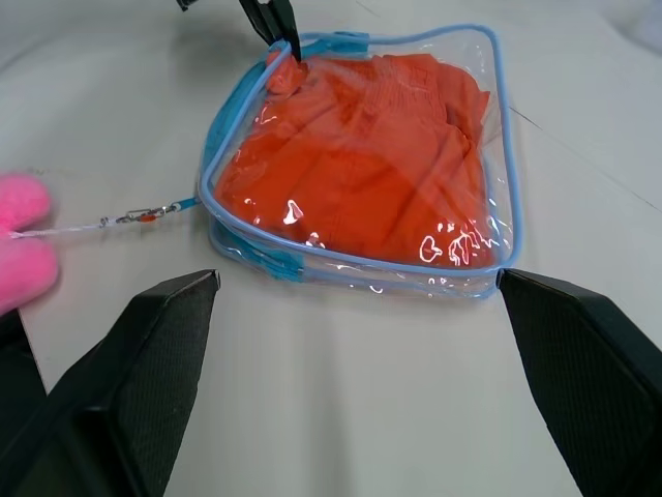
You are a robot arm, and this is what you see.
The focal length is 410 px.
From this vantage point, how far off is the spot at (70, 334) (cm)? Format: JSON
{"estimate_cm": 20.5}
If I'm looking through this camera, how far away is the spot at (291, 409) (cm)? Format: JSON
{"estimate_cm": 19.2}
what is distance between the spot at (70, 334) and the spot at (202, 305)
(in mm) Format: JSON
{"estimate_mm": 156}
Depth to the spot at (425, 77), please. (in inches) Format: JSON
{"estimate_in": 12.3}
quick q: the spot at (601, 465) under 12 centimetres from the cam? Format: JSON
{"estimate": true}
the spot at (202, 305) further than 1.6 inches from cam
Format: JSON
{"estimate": true}
